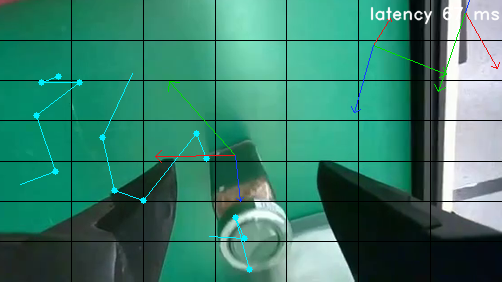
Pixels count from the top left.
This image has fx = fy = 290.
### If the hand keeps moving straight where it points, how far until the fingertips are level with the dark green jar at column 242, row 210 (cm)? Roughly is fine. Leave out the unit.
4

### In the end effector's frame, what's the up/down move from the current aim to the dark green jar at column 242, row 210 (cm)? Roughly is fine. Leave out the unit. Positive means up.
-5

